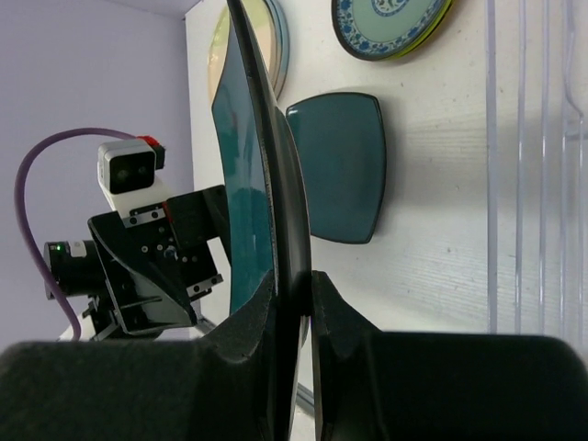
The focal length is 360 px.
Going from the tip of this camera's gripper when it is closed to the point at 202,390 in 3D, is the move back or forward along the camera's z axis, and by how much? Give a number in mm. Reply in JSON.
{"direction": "back", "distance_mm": 108}

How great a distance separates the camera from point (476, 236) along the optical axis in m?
0.344

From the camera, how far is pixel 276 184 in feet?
0.381

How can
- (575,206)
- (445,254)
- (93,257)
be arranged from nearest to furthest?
(575,206) → (93,257) → (445,254)

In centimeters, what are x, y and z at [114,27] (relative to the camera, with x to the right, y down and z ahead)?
(-38.5, -40.9, 74.7)

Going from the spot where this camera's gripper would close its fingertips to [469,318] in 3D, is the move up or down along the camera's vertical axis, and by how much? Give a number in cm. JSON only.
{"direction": "down", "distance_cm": 7.2}

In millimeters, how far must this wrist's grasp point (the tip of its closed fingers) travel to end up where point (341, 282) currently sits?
357

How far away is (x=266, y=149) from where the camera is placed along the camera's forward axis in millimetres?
117

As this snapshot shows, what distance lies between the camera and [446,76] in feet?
1.153

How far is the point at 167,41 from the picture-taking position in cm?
81.7

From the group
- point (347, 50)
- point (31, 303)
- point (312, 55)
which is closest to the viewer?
point (347, 50)

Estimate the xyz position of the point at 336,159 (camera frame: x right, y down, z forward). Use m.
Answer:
(0.047, -0.079, 0.448)

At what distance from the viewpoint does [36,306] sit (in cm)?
71.9

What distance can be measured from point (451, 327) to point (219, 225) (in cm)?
25.9

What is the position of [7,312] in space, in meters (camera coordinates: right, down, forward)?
(-0.564, 0.174, 0.693)

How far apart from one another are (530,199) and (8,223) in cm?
83.7

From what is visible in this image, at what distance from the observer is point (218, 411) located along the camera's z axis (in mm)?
48

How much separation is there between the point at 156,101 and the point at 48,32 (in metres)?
0.223

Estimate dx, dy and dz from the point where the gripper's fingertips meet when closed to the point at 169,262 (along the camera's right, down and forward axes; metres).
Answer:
(-0.105, 0.009, 0.149)

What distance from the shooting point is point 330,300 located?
0.348 ft

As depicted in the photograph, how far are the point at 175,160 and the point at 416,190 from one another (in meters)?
0.642

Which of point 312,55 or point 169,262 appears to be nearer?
point 169,262

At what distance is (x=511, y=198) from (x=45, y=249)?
42.9 cm

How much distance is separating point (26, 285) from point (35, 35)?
478mm

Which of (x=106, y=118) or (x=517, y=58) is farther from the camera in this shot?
(x=106, y=118)

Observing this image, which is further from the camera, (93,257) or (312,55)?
(312,55)

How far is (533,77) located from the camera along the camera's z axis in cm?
29.5
